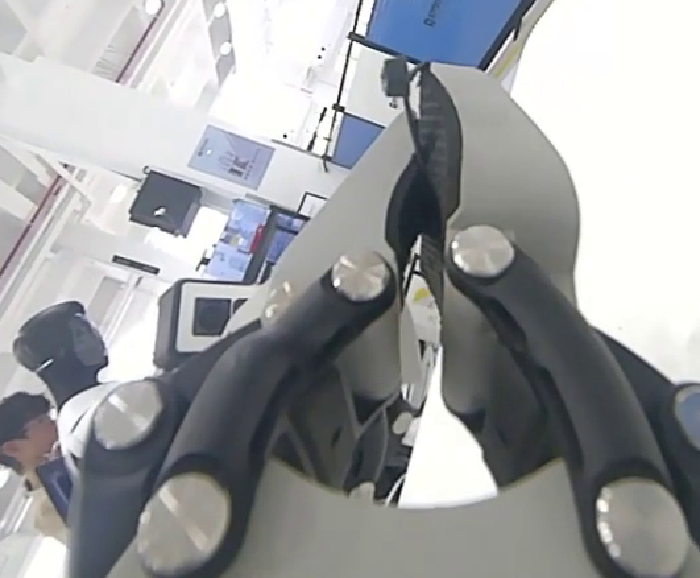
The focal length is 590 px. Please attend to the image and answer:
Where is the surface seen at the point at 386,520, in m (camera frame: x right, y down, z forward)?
(0.005, 0.022, 0.072)

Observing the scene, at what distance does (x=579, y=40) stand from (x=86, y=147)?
162.57 inches

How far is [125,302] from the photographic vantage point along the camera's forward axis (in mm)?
5844

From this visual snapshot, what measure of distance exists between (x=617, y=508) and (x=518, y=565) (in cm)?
1.1

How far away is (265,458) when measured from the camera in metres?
0.080

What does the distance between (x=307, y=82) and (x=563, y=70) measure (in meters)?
5.635

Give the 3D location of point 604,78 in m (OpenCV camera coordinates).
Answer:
(0.184, -0.149, 0.383)

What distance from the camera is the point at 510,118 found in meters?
0.107

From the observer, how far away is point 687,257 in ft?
0.806

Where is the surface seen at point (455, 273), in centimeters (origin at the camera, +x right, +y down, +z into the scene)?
(1.6, -0.3, 8.9)

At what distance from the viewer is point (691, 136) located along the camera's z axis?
259mm

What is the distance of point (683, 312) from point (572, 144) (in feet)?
0.683

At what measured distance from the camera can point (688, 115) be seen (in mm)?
264

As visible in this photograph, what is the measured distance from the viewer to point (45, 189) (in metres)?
5.299

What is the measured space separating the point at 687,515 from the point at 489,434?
1.23 inches

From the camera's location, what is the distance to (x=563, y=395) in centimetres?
7.5

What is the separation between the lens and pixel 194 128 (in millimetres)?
4052
